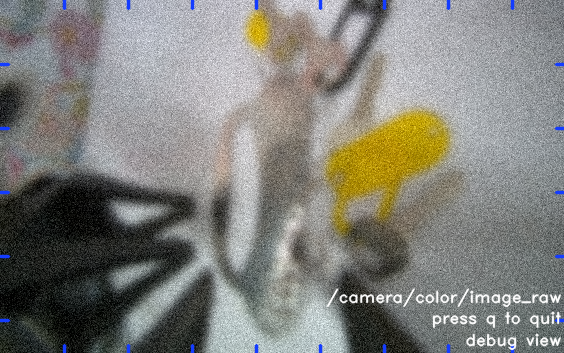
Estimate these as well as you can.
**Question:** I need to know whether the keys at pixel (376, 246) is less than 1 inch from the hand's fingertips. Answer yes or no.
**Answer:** No

